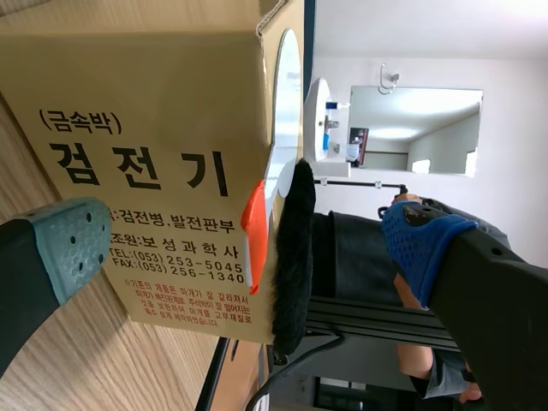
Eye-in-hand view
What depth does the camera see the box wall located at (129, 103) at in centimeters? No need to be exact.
It's 11 centimeters away.

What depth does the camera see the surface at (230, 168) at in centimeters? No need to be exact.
It's 12 centimeters away.

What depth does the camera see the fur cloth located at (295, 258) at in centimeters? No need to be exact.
It's 15 centimeters away.

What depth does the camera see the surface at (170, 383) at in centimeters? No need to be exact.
It's 29 centimeters away.

